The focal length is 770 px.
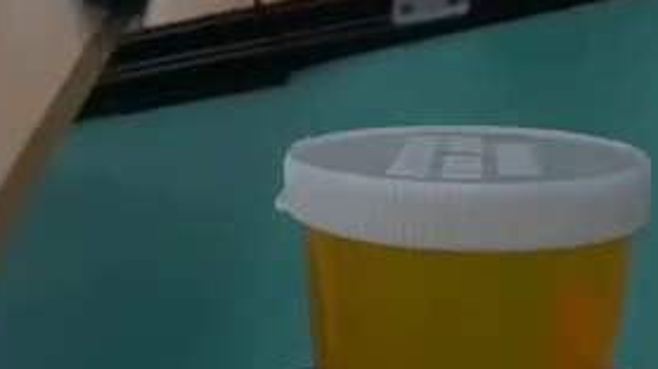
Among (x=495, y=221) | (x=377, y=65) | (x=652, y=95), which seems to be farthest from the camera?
(x=377, y=65)

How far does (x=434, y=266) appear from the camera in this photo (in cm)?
7.9

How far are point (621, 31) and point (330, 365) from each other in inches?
16.84

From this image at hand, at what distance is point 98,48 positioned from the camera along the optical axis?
1.002 ft

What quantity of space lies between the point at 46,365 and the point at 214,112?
0.21 meters

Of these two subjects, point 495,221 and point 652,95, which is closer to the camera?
point 495,221

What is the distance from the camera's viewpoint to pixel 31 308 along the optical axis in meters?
0.43

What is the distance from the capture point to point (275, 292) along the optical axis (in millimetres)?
385

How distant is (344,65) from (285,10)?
0.242 feet

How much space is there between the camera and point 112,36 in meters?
0.32

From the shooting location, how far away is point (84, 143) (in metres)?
0.55

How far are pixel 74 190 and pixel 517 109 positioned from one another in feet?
0.93

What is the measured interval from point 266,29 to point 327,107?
98 mm

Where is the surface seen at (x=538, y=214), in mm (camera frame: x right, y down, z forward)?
(21, 3, 76)

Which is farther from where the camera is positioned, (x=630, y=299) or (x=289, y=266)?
(x=289, y=266)

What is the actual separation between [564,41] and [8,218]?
351 mm

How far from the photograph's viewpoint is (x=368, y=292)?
8.3cm

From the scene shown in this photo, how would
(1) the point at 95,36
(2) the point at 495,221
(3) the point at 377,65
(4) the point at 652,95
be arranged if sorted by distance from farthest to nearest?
(3) the point at 377,65, (4) the point at 652,95, (1) the point at 95,36, (2) the point at 495,221

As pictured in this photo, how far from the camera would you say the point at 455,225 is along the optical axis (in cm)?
7.7

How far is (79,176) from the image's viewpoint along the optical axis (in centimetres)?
52.2

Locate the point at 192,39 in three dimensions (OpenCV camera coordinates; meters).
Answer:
(-0.097, -0.103, 0.580)

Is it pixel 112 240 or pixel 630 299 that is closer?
pixel 630 299

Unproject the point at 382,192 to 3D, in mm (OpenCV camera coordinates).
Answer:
(6, 1, 79)
